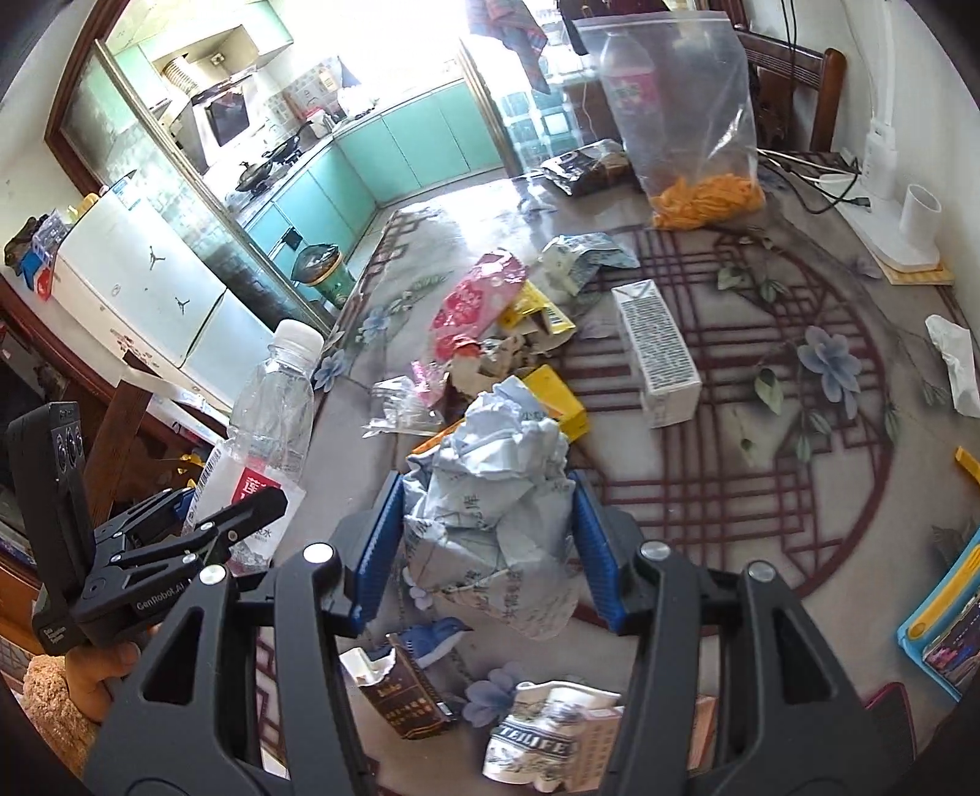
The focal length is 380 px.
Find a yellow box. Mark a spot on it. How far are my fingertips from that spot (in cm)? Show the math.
Where the fingertips would meet: at (491, 488), depth ≈ 12.9 cm
Yellow box: at (561, 398), depth ≈ 27.8 cm
Forward = object depth - fingertip depth = 27.8 - 12.9 = 14.9 cm
Right of the fingertips ≈ 5.4 cm
Down from the fingertips ≈ -2.6 cm
Straight-line distance = sqrt(forward^2 + right^2 + down^2) = sqrt(14.9^2 + 5.4^2 + (-2.6)^2) = 16.1 cm
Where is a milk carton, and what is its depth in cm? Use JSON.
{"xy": [659, 349], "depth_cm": 25.0}
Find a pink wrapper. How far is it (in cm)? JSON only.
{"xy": [472, 307], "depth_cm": 33.2}
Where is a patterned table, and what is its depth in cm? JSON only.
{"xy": [797, 490], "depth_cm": 19.9}
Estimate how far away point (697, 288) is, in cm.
32.9
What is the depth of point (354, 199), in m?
2.446
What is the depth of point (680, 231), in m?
0.379
